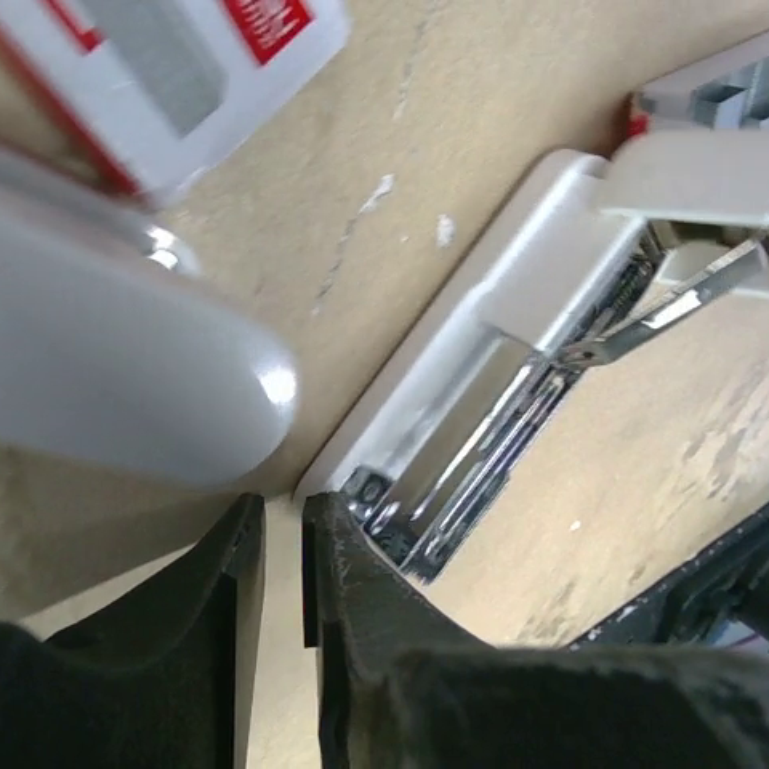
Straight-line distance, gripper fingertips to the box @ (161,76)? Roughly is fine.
About 4 inches from the box @ (161,76).
